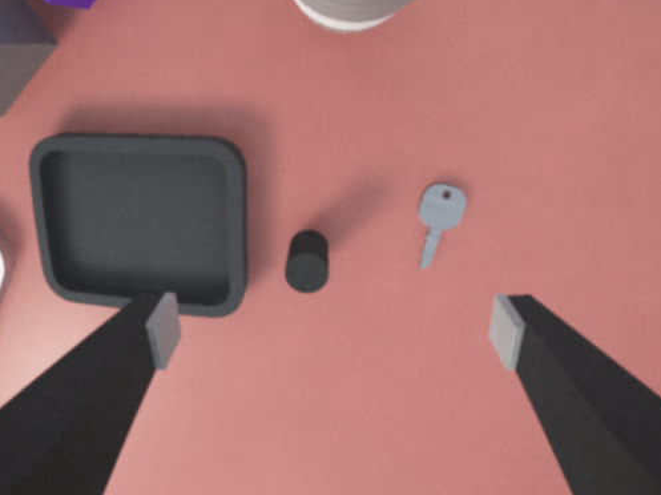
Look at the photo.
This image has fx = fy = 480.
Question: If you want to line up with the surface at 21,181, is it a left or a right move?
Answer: left

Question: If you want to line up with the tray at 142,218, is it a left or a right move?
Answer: left

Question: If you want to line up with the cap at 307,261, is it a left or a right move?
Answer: left

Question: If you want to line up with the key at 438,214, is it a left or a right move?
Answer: right

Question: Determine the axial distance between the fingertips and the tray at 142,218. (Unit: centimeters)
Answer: 11 cm

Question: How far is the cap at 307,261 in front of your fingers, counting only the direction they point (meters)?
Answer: 0.08 m

